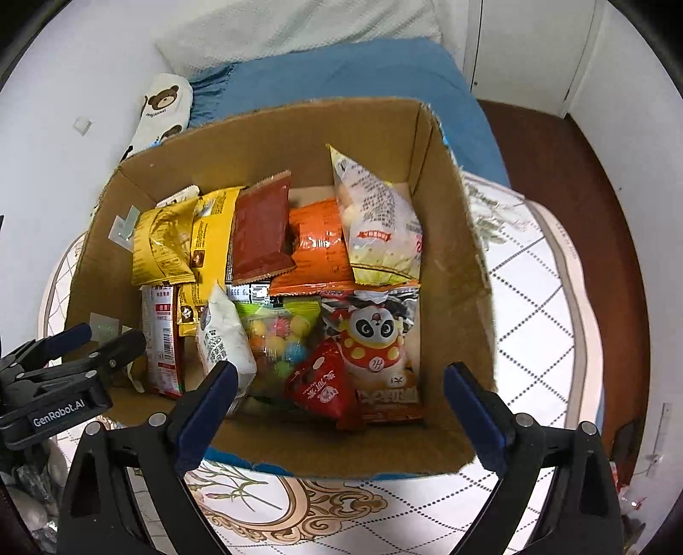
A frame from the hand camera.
the surface at [338, 307] depth estimate: 8.3 inches
camera distance the surface at [351, 306] minus the surface at [340, 480]: 4.4 inches
the surface at [371, 363] distance to camera: 7.6 inches
camera-to-surface at [424, 344] distance: 7.9 inches
3D dist the surface at [351, 306] to the surface at [424, 344]: 2.7 inches
camera range to the surface at [193, 261]: 9.0 inches
distance camera to the surface at [366, 292]: 8.3 inches
